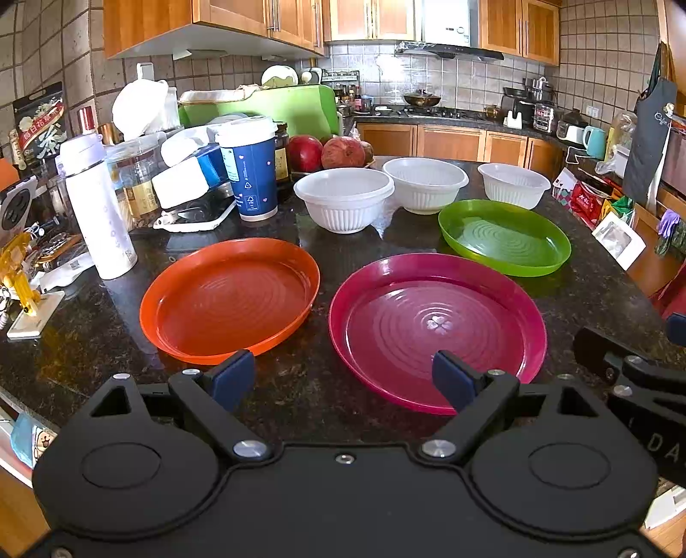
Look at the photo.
what is distance between the spot at (x=308, y=216) and the desk at (x=309, y=391)

11.9 inches.

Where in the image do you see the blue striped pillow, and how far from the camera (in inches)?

I don't see the blue striped pillow anywhere in the frame.

Which one is deeper in the image, the spot at (x=595, y=107) or the spot at (x=555, y=134)?

The spot at (x=555, y=134).

